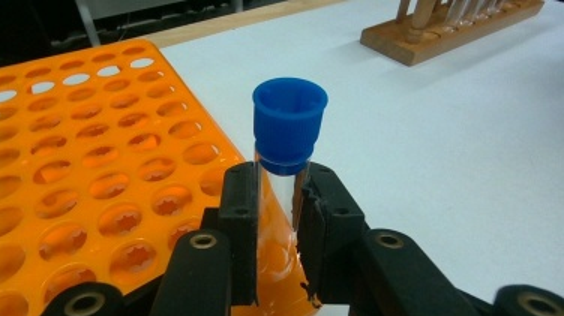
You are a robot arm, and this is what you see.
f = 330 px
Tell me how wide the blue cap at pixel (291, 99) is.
roughly 1.4 centimeters

